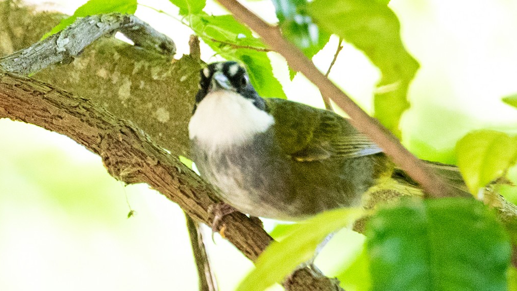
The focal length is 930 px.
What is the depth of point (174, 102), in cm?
53.3
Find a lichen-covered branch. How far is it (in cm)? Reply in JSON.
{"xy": [83, 38], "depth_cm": 48.3}
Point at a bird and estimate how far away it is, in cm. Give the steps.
Pixel: (276, 150)
Edge pixels: (192, 114), (367, 189)
Apparent size = sqrt((367 - 192)^2 + (189 - 114)^2) = 190 px
Physical size ≈ 10.3 cm
Distance = focal length * physical size / apparent size = 930 * 10.3 / 190 = 50.4 cm
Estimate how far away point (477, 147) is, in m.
0.287
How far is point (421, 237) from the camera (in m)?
0.263
